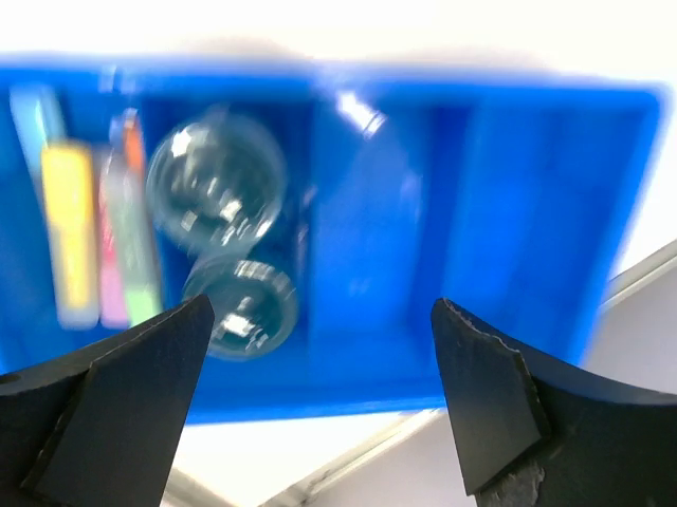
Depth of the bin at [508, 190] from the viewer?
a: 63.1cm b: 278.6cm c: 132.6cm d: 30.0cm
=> d
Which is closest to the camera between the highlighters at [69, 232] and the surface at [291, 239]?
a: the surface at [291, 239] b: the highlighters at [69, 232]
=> b
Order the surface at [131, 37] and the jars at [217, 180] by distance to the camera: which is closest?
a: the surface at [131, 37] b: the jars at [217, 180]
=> b
